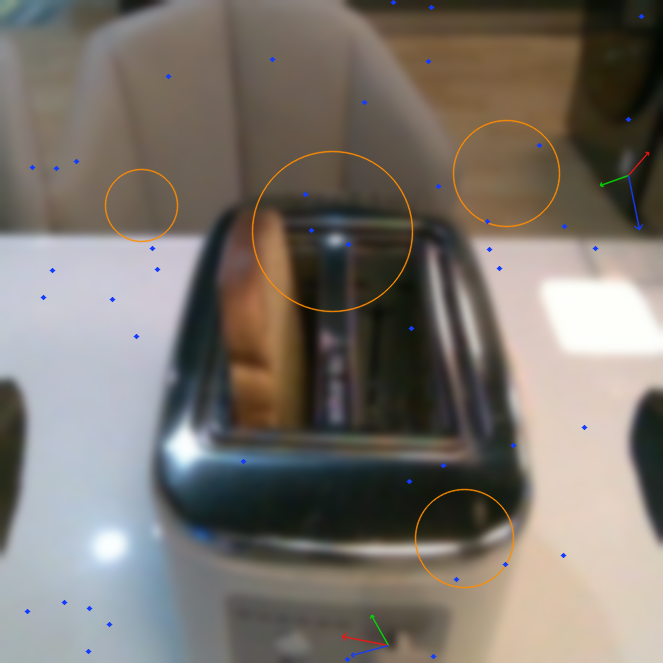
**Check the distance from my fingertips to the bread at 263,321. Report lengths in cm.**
21.0 centimeters.

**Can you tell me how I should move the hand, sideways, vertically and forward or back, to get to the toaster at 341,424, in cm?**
2.2 centimeters right, 14.5 centimeters down, 14.9 centimeters forward.

